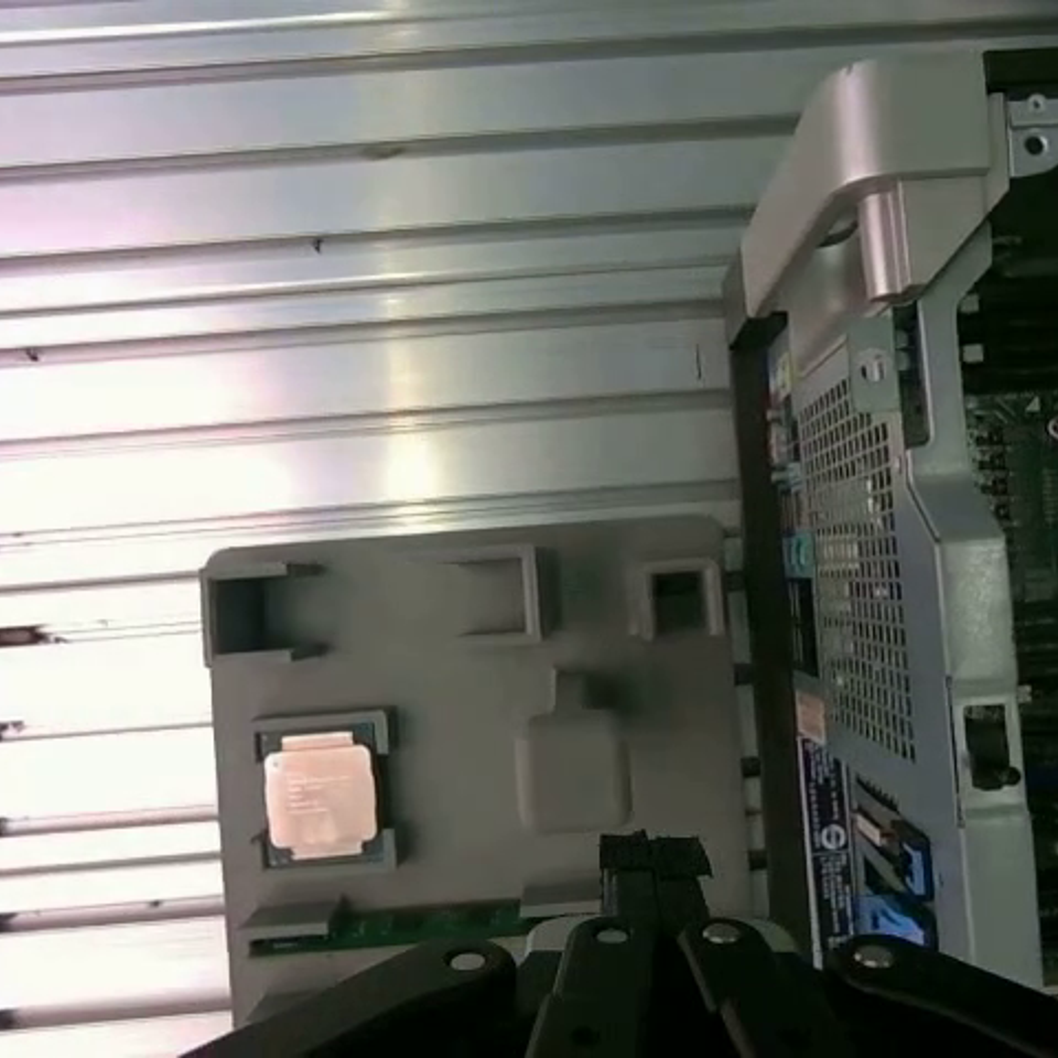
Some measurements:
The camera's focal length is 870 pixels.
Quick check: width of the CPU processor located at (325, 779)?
Approximately 4.9 cm.
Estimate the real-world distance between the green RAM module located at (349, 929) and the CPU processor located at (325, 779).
Approximately 6.0 cm.
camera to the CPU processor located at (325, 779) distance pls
Approximately 34.5 cm.
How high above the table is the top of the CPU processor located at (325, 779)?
Approximately 2.1 cm.
